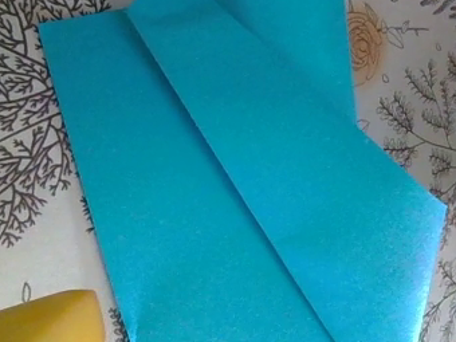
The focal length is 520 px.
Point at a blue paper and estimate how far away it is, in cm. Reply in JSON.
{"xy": [268, 243], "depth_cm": 16.1}
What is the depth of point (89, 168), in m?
0.124
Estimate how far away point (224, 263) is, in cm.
15.3
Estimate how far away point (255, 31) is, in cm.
15.0
